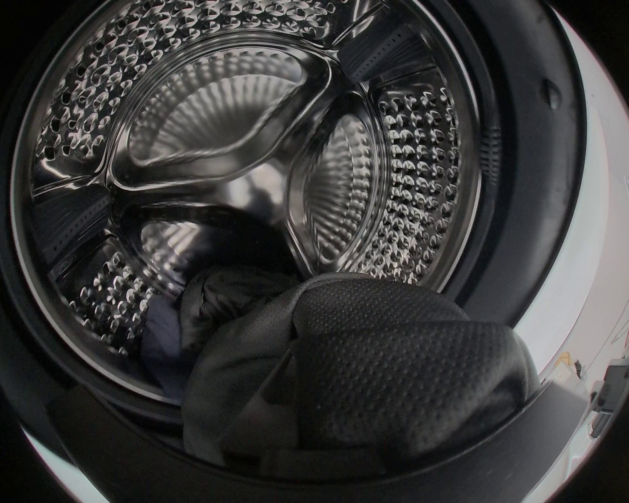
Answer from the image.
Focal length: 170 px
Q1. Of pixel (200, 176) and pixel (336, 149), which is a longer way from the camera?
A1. pixel (336, 149)

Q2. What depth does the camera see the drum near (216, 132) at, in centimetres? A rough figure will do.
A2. 18

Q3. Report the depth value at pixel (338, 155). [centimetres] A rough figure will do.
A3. 26

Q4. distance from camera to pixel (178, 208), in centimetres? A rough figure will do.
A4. 20

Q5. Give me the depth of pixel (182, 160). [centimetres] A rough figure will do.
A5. 17

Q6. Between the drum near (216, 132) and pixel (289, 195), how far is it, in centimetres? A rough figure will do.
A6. 13

